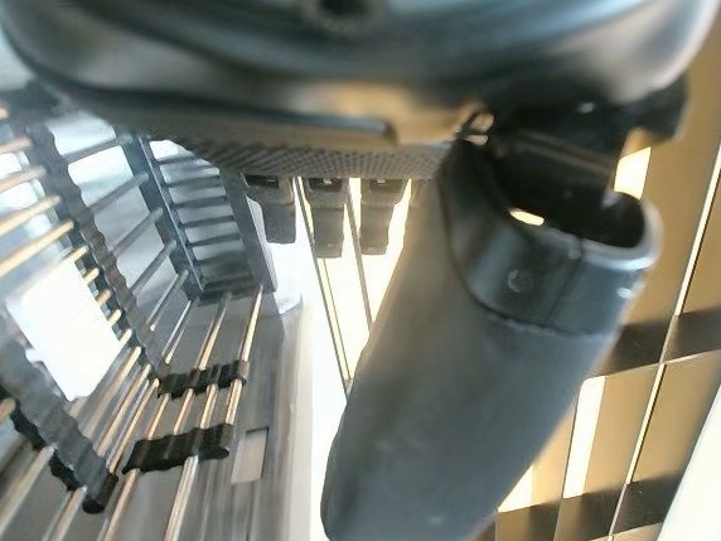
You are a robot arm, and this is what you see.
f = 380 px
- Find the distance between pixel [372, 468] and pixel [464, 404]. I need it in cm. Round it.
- 2 cm
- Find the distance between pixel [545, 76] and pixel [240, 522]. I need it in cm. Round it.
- 28 cm
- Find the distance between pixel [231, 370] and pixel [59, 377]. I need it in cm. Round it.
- 10 cm
